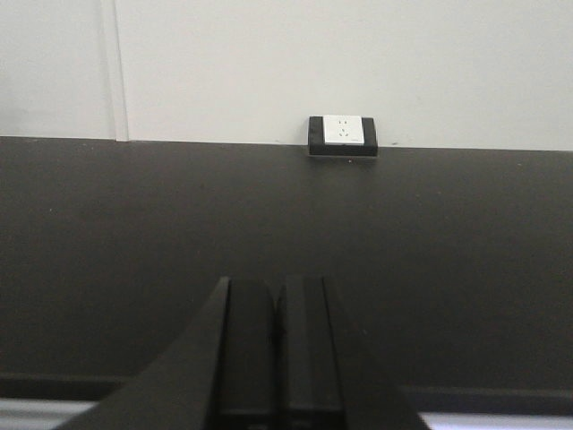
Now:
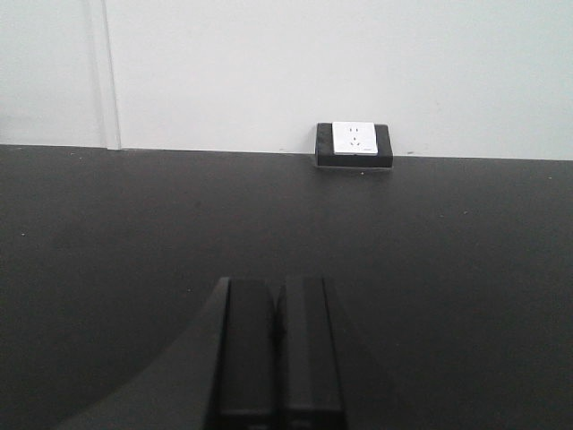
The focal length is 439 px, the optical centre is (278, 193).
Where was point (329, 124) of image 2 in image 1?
[320, 118]
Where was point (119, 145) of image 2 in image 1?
[127, 137]
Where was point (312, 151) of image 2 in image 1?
[305, 142]
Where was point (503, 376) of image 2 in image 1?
[457, 313]
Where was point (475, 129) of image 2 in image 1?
[453, 122]
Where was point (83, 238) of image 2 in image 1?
[105, 214]
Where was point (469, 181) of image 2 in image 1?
[446, 168]
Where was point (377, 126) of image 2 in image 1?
[364, 119]
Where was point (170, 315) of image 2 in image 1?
[186, 271]
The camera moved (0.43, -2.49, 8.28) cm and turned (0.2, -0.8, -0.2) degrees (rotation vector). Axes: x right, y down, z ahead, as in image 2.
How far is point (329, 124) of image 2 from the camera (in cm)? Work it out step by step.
Same point in image 1: (320, 118)
Lens distortion: small
Corrected for the turn = (320, 118) rotated by (-0.2, 0.8, 0.2) degrees = (326, 120)
Disparity in y = 120 - 124 = -4 px, too small to triangulate
Depth ~ 87.7 cm
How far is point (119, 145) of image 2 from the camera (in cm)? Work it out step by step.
Same point in image 1: (127, 137)
Lens distortion: small
Corrected for the turn = (127, 137) rotated by (-0.2, 0.8, 0.2) degrees = (134, 138)
Disparity in x = 134 - 119 = 15 px
Pixels from centre = 134 - 278 = -144 px
Depth = (focal length * move right - pixels from centre * move ahead) / disparity = (439 * 0.43 - (-144) * 8.28) / 15 = (188.77 - (-1192.32)) / 15 = 1381.09 / 15 = 92.1 cm
